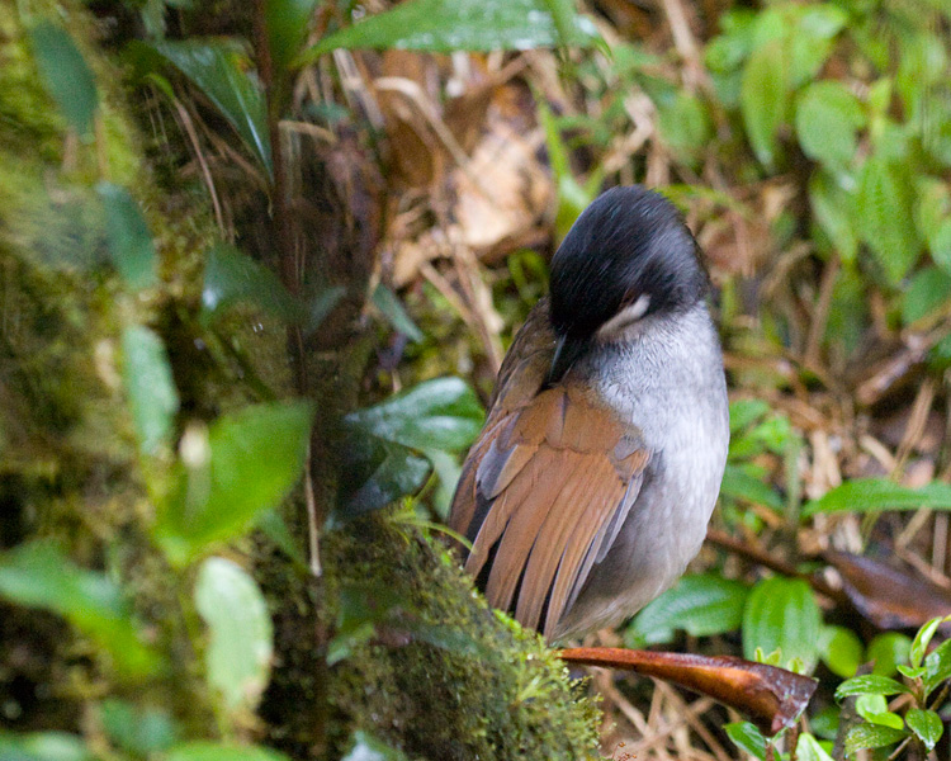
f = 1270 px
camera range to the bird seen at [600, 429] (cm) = 36.9
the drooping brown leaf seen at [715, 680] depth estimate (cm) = 29.9
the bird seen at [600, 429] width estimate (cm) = 7.1
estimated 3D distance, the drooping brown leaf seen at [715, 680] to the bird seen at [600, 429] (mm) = 92
